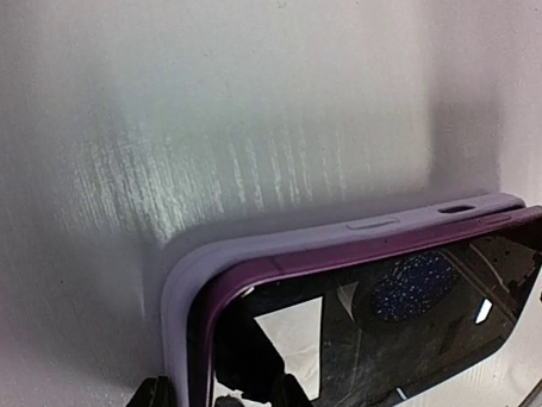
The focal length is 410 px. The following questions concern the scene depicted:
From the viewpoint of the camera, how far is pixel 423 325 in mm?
116

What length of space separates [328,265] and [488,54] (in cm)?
11.1

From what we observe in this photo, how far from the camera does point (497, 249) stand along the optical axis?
0.121 meters

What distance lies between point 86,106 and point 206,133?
0.027m

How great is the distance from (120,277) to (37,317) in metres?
0.021

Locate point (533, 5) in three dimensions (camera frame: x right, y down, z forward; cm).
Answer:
(12.7, -9.0, 15.0)

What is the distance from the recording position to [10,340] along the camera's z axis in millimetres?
74

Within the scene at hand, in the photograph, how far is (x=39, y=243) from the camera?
0.074 meters

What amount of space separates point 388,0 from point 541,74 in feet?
0.378

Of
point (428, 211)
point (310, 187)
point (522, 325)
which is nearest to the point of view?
point (310, 187)

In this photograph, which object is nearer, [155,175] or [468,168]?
[155,175]

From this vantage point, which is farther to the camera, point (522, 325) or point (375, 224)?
point (522, 325)

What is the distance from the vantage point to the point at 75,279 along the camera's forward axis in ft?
0.260

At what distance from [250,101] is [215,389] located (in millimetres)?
66

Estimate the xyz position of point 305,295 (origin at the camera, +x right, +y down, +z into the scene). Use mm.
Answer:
(8, 20, 87)

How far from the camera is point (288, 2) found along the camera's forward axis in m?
0.089

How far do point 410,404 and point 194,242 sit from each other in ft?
0.459

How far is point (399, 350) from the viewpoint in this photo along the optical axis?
0.115 metres

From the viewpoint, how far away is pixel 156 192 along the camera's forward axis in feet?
0.276

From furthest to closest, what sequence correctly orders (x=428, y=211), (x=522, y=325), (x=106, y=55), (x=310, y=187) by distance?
1. (x=522, y=325)
2. (x=428, y=211)
3. (x=310, y=187)
4. (x=106, y=55)

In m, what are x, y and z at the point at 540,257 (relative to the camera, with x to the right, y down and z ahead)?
(0.112, 0.023, 0.143)

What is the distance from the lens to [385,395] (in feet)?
0.403

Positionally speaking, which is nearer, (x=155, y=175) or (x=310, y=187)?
(x=155, y=175)
